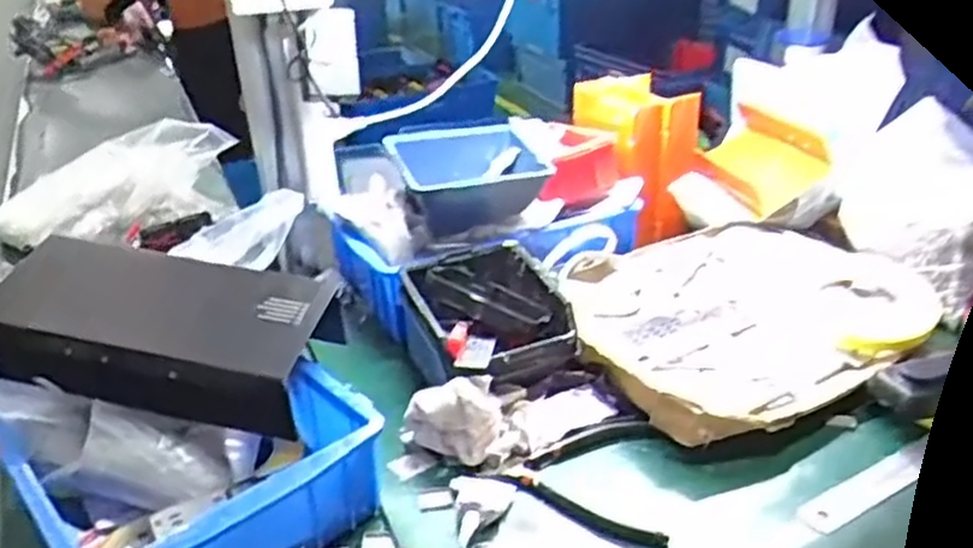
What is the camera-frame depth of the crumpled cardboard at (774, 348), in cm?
72.6
